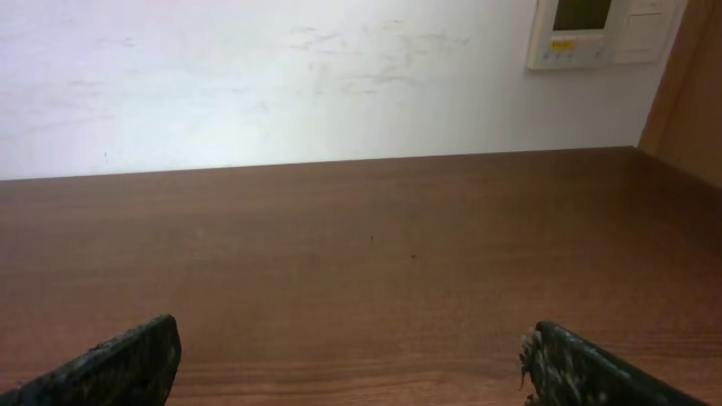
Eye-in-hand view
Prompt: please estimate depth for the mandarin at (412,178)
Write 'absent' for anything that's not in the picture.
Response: absent

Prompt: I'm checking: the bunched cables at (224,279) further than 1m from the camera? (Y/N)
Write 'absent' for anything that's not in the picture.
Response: absent

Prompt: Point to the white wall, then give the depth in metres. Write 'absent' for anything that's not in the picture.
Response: (282,79), 0.558m

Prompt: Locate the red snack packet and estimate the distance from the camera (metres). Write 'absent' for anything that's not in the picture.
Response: absent

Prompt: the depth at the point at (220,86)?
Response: Around 0.555m.

